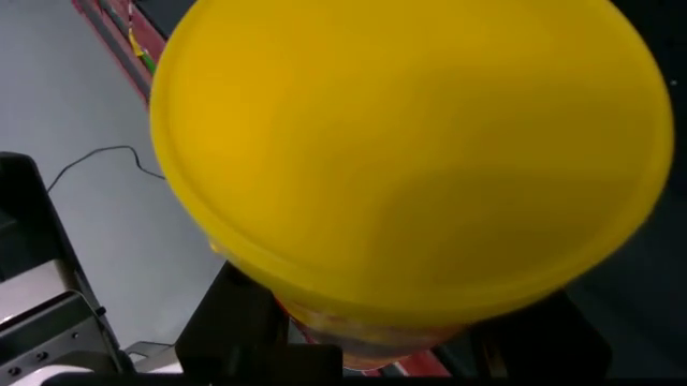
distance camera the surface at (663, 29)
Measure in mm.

The camera is separated from the surface at (663, 29) by 285 mm.

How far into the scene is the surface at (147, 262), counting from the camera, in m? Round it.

From where the picture was taken, the surface at (147, 262) is about 1.26 m away.

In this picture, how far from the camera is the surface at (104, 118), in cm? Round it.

The distance from the camera to the surface at (104, 118) is 155 cm.

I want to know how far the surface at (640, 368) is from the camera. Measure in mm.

The estimated depth of the surface at (640, 368) from the camera is 254 mm.

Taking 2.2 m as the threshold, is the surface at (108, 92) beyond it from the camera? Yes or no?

No

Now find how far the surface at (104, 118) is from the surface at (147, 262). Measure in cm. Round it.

Between the surface at (147, 262) and the surface at (104, 118), the distance is 74 cm.

